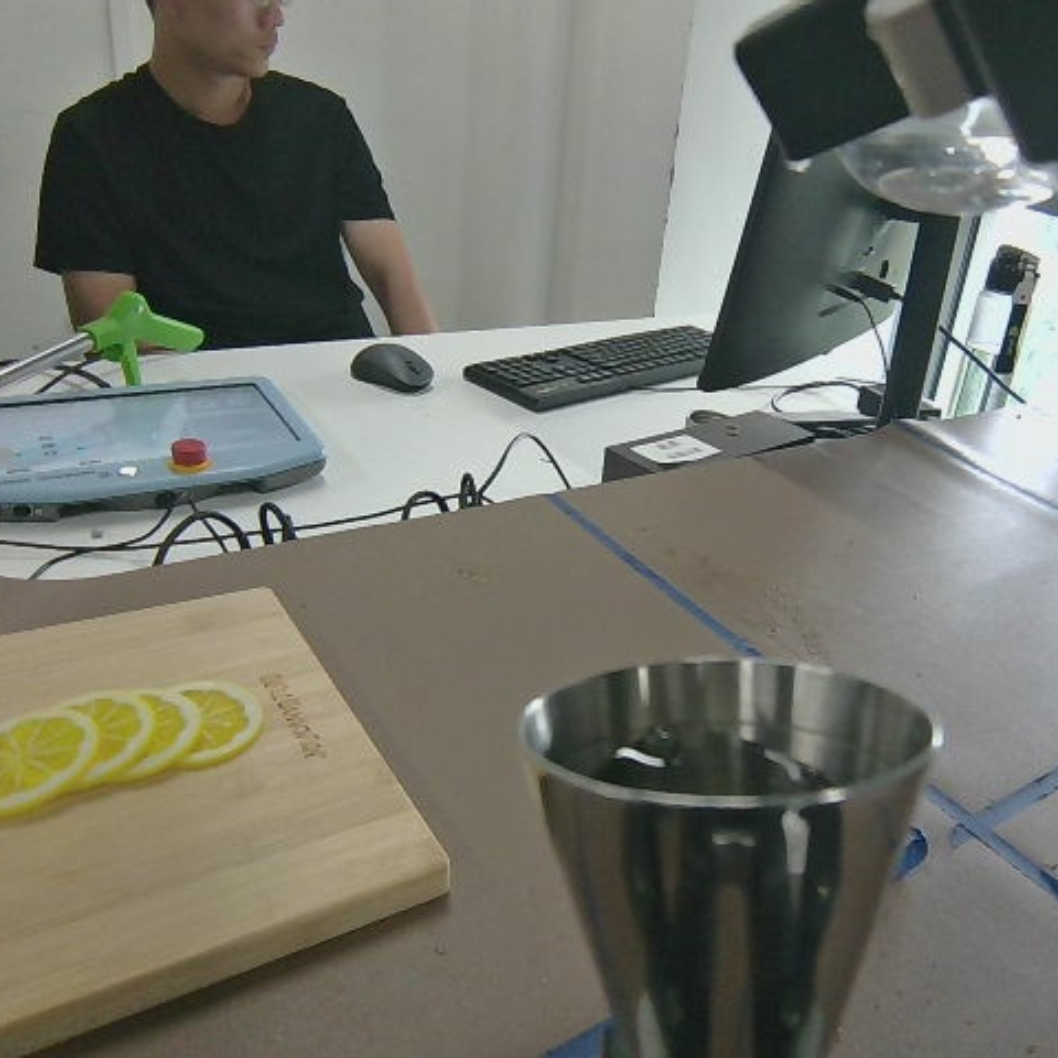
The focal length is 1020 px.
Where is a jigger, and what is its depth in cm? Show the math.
Location: (785, 832)
Edges: (558, 858), (891, 858)
Apparent span = 891 - 558 = 333 px
Physical span ≈ 3.7 cm
Depth = focal length * physical span / apparent span = 1020 * 3.7 / 333 = 11.3 cm
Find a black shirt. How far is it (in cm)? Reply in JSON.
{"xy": [223, 214], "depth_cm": 149.0}
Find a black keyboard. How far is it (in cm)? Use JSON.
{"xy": [545, 380], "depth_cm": 126.9}
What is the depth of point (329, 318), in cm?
163.0
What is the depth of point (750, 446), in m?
1.018
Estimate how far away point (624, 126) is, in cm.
233.3
